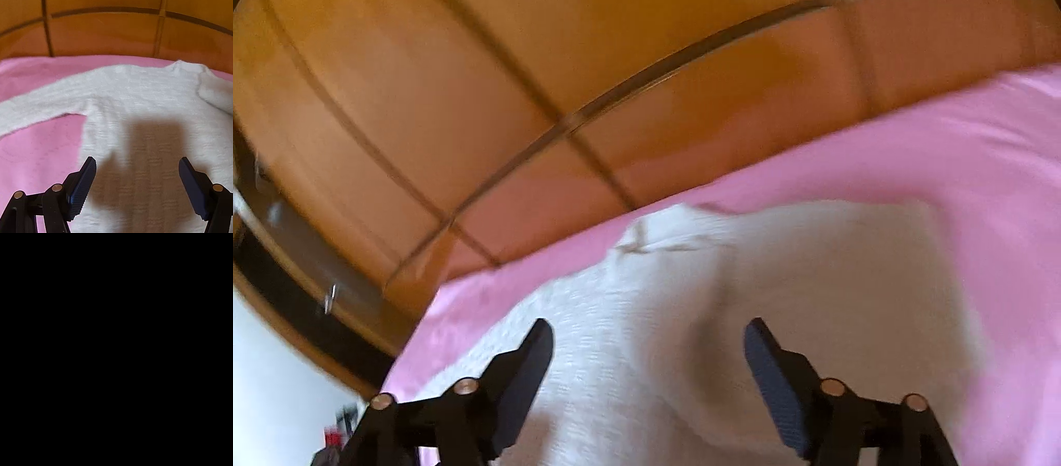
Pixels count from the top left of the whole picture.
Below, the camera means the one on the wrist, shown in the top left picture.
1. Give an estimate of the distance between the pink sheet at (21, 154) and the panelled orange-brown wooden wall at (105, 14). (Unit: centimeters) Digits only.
41
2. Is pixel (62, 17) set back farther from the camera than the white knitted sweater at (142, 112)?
Yep
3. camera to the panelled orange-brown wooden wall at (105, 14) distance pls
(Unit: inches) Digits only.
14
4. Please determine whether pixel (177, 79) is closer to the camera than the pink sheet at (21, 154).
Nope
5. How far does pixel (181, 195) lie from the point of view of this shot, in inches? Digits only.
5
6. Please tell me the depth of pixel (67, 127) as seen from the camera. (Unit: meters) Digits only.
0.23
